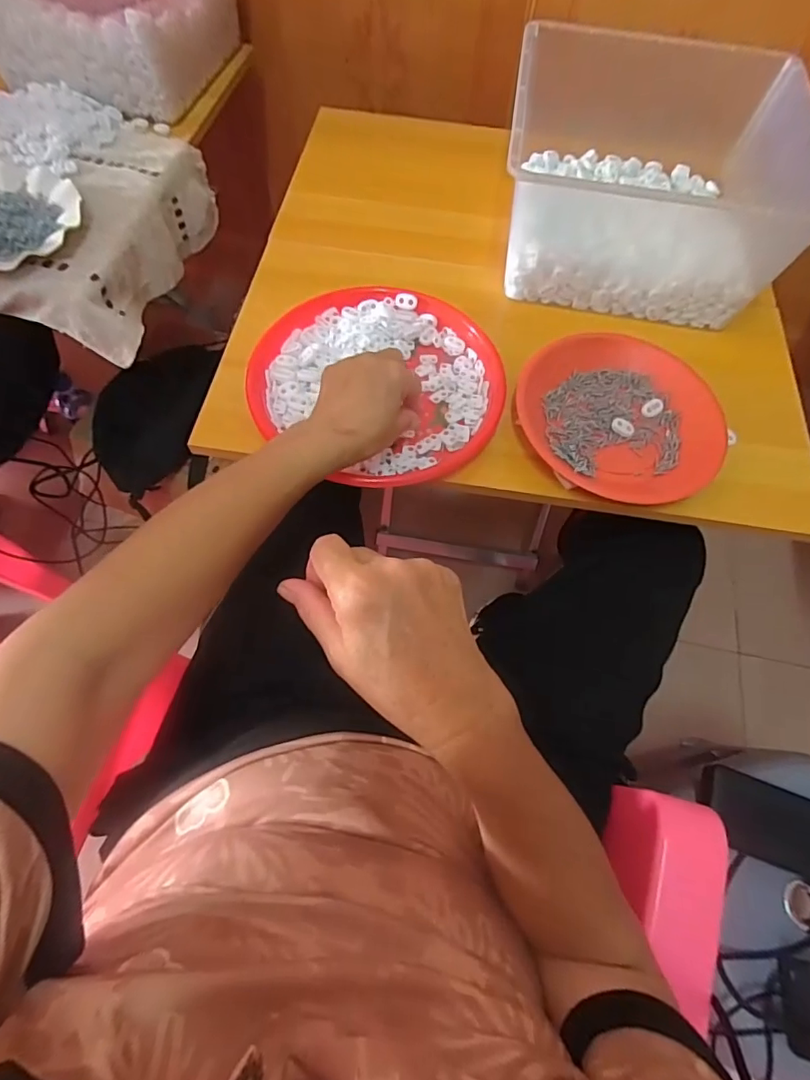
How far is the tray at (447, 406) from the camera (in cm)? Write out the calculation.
Edge pixels: (245, 388), (506, 388)
Actual span: about 25.4 cm
Span in pixels = 506 - 245 = 261 px
Focal length: about 520 px
Depth = focal length * actual span / span in pixels = 520 * 25.4 / 261 = 50.6 cm
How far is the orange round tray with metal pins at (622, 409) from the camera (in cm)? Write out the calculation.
Edge pixels: (516, 422), (726, 422)
Actual span: about 20.5 cm
Span in pixels = 726 - 516 = 210 px
Depth = focal length * actual span / span in pixels = 520 * 20.5 / 210 = 50.8 cm
